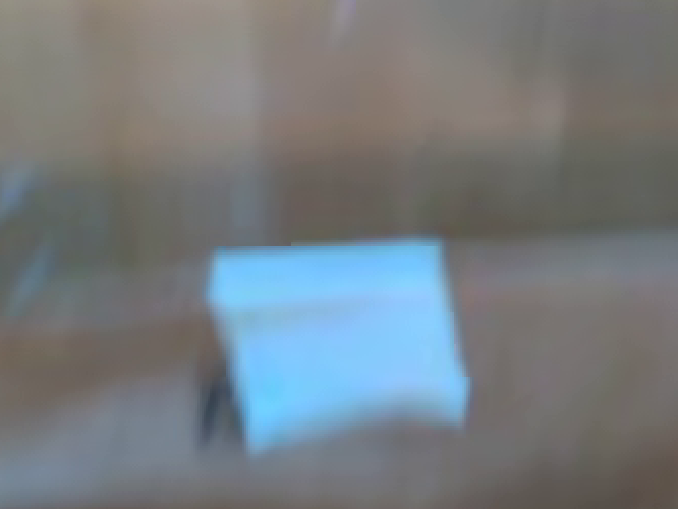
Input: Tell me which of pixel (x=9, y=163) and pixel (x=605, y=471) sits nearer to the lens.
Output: Pixel (x=9, y=163)
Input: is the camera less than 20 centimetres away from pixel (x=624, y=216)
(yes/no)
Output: No
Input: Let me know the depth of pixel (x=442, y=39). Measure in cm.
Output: 31.2 centimetres
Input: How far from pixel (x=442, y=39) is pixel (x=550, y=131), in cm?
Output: 4.0 centimetres
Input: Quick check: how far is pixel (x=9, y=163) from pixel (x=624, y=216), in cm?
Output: 16.3 centimetres
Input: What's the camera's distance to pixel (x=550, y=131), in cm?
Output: 32.7 centimetres
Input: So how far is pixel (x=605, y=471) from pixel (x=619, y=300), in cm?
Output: 5.4 centimetres
